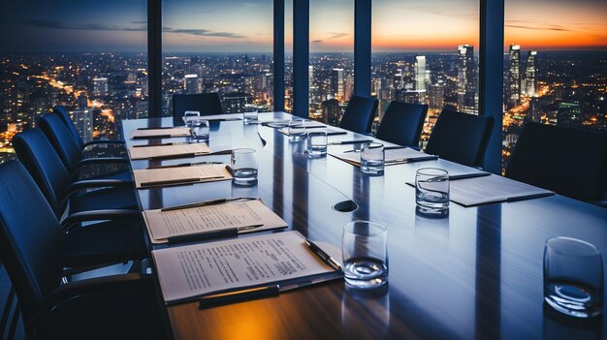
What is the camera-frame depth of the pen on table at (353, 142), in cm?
301.0
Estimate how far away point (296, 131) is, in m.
3.193
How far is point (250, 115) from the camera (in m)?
4.105
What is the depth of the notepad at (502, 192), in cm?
186.7
